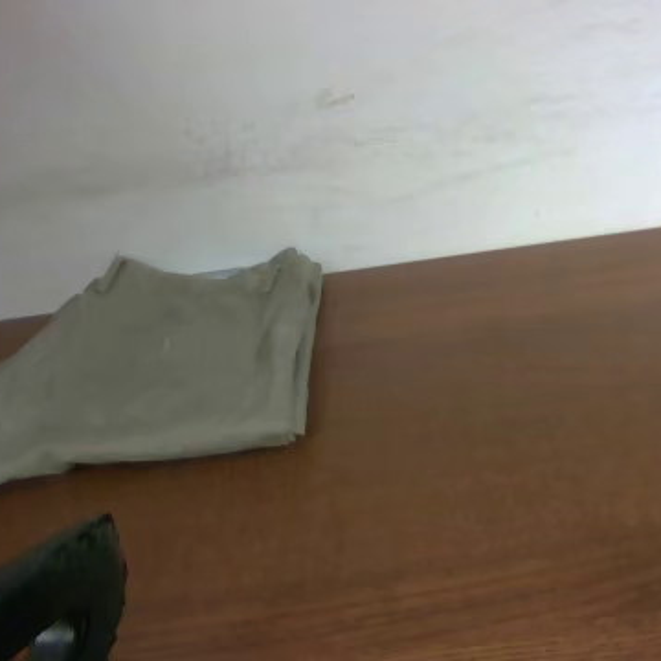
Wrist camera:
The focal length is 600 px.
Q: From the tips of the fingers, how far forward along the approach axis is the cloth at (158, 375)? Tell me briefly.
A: The cloth at (158, 375): 12.4 inches.
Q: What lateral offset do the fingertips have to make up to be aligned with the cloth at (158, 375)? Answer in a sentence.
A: It's 7.6 inches to the left.
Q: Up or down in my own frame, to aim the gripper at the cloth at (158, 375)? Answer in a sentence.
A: It's down.
